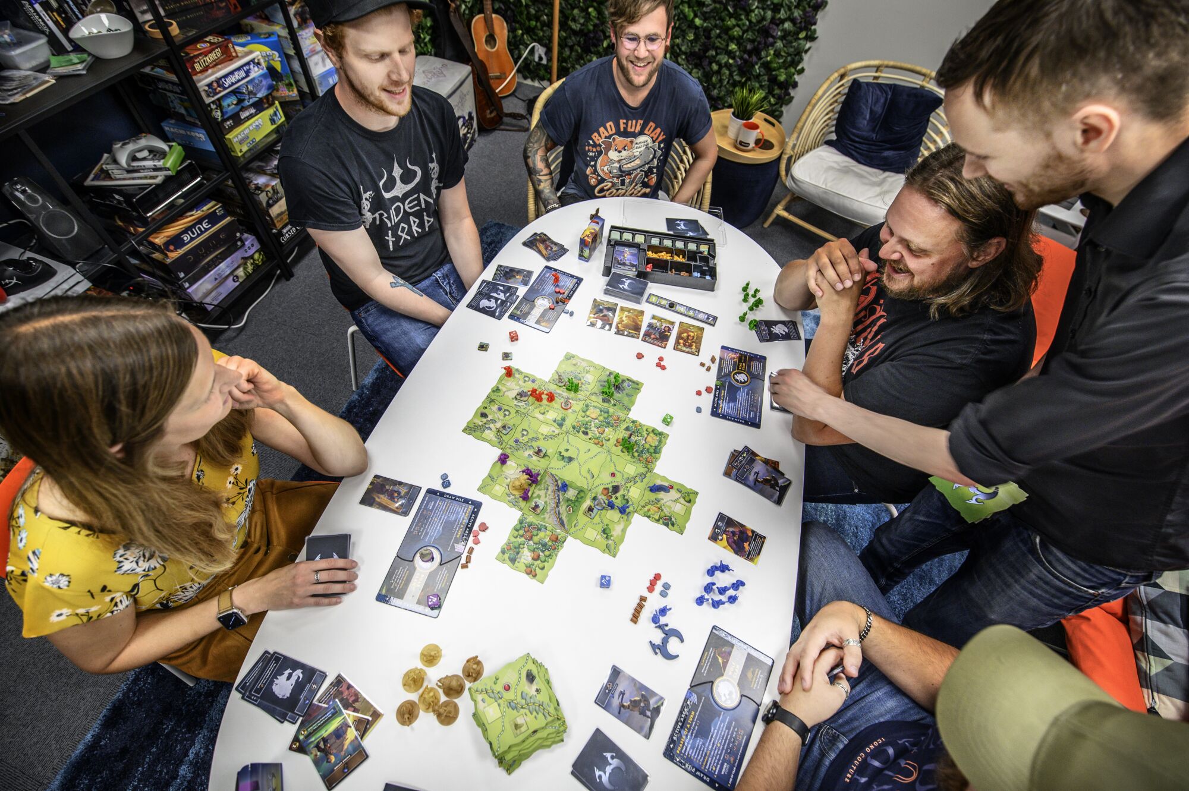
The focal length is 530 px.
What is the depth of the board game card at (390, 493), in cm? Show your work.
Endpoints: (365, 489), (414, 503)
Actual size ≈ 12.1 cm
Apparent size = √((414 - 365)² + (503 - 489)²) = 51 px
Depth = focal length · actual size / apparent size = 530 · 12.1 / 51 = 125.7 cm
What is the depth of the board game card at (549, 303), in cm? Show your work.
Endpoints: (562, 271), (527, 325)
Actual size ≈ 21.3 cm
Apparent size = √((562 - 527)² + (325 - 271)²) = 64 px
Depth = focal length · actual size / apparent size = 530 · 21.3 / 64 = 176.4 cm
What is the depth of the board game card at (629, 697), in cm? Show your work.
Endpoints: (604, 684), (656, 719)
Actual size ≈ 12.6 cm
Apparent size = √((656 - 604)² + (719 - 684)²) = 63 px
Depth = focal length · actual size / apparent size = 530 · 12.6 / 63 = 106.0 cm
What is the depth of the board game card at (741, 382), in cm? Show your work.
Endpoints: (745, 351), (735, 422)
Actual size ≈ 21.5 cm
Apparent size = √((745 - 735)² + (422 - 351)²) = 72 px
Depth = focal length · actual size / apparent size = 530 · 21.5 / 72 = 158.3 cm
